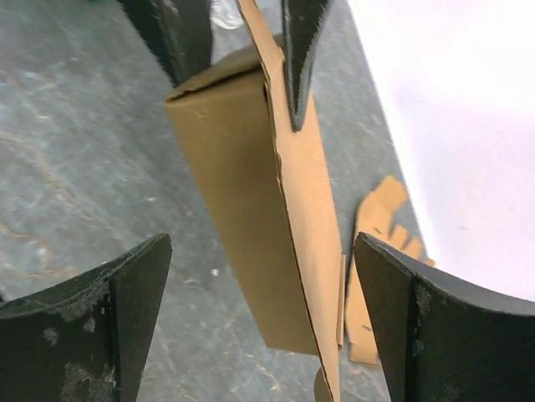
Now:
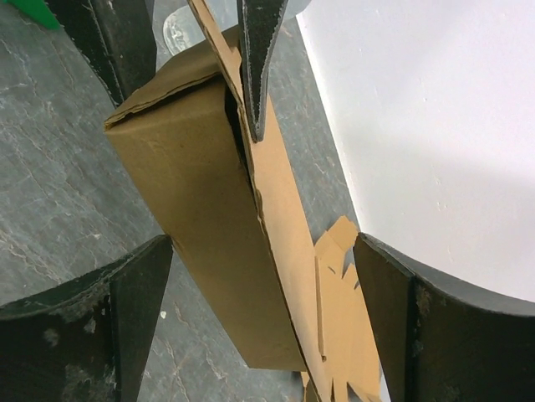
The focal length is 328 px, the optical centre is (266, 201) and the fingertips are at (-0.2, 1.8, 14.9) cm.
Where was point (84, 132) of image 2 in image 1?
[132, 102]
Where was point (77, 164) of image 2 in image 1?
[128, 132]
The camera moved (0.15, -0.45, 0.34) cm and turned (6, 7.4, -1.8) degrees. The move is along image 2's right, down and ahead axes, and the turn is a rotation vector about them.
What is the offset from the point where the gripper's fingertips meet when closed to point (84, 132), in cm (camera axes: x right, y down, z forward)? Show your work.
Match in image 1: (132, 102)
Lens distortion: small
With the camera's turn undone = (132, 102) rotated by (-6, -7.4, 1.8) degrees = (87, 129)
Disparity in x = 87 - 84 = 3 px, too small to triangulate
Estimated depth: about 28.0 cm
Right of the camera: about -15.7 cm
Down from the camera: about -5.9 cm
From the fingertips = (right, down, depth) - fingertips = (-15.7, -5.9, 28.0) - (-0.2, 1.8, 14.9) = (-15.5, -7.7, 13.1) cm
Between the fingers? no
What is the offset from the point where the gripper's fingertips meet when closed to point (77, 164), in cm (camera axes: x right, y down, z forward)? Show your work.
Match in image 1: (128, 132)
Lens distortion: small
With the camera's turn undone = (128, 132) rotated by (-6, -7.4, 1.8) degrees = (80, 159)
Disparity in y = 159 - 164 = -5 px, too small to triangulate
Estimated depth: about 27.1 cm
Right of the camera: about -15.8 cm
Down from the camera: about -3.1 cm
From the fingertips = (right, down, depth) - fingertips = (-15.8, -3.1, 27.1) - (-0.2, 1.8, 14.9) = (-15.6, -4.9, 12.2) cm
Between the fingers? no
